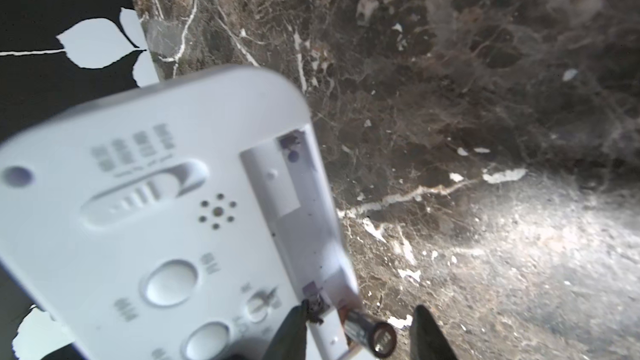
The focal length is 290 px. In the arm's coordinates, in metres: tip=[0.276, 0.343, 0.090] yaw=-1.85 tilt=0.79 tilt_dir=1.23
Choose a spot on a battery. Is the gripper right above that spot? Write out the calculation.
Battery: pixel (373, 333)
Spot straight below the gripper: (466, 213)
Error right in the picture: about 0.002 m
Error up in the picture: about -0.012 m
Picture right, in the arm's axes = (cos(yaw), sin(yaw)) = (cos(-1.85), sin(-1.85)) = (-0.276, -0.961)
Picture up, in the arm's axes = (-sin(yaw), cos(yaw)) = (0.961, -0.276)
Move = error right * picture right + error up * picture up = 0.002 * (-0.276, -0.961) + (-0.012) * (0.961, -0.276) = (-0.012, 0.001) m
New position = tip + move = (0.276, 0.343) + (-0.012, 0.001) = (0.264, 0.344) m
Distance to move = sqrt((-0.012)^2 + 0.001^2) = 0.012 m
Lined up (within 0.02 m)? 0.012 < 0.02, so yes
